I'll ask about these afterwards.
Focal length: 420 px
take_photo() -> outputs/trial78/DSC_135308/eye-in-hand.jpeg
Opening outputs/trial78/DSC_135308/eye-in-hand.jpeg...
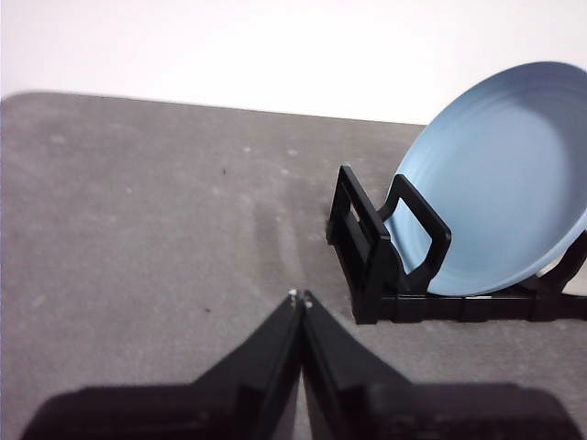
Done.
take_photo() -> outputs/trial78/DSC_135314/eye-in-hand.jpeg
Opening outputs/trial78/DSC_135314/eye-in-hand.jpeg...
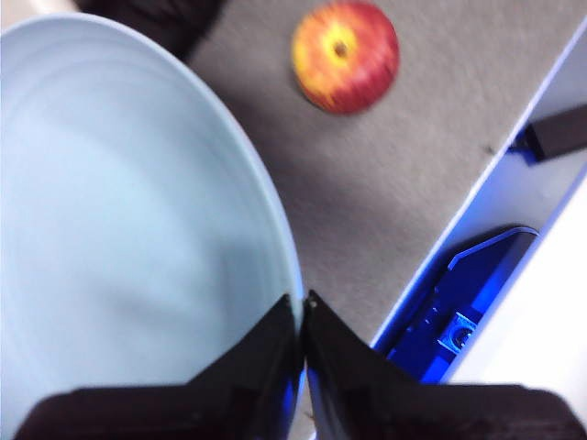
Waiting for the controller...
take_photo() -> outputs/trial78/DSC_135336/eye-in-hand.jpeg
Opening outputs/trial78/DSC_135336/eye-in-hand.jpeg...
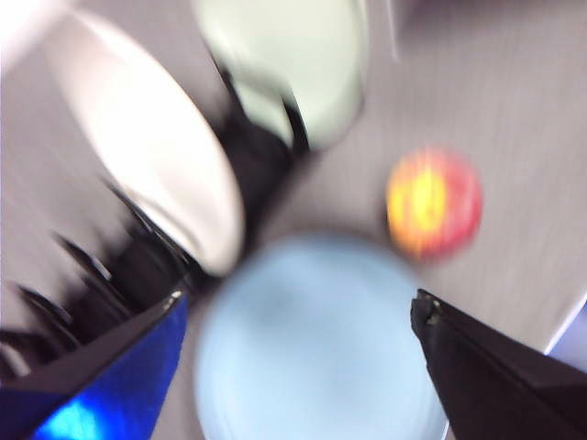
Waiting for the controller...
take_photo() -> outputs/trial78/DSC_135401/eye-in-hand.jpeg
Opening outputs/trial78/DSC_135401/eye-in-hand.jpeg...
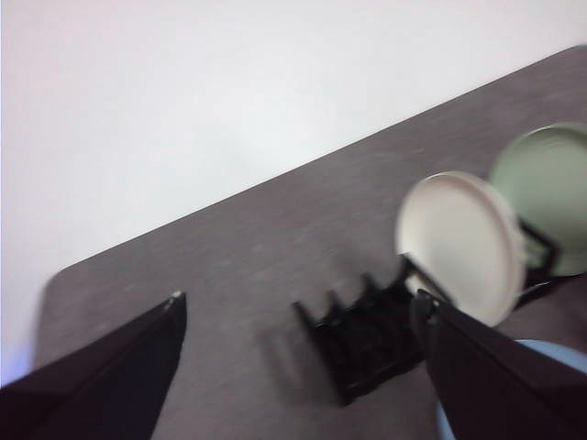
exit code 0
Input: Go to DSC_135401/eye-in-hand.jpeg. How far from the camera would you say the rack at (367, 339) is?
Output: 0.555 m from the camera.
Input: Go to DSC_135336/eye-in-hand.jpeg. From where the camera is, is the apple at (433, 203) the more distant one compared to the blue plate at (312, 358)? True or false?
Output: False
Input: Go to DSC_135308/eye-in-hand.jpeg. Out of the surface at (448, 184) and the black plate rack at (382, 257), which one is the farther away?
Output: The surface at (448, 184) lies farther out.
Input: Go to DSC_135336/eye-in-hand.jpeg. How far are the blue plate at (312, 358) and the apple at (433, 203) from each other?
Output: Somewhere around 0.153 m.
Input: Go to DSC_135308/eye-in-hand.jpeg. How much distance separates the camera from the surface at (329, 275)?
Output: Roughly 0.359 m from the viewpoint.
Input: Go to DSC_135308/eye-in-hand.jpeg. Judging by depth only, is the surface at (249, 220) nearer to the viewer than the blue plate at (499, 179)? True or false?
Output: False
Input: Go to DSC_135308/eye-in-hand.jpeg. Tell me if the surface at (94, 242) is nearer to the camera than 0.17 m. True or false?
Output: False
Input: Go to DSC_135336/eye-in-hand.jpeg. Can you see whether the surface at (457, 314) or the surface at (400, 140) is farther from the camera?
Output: It's the surface at (400, 140).
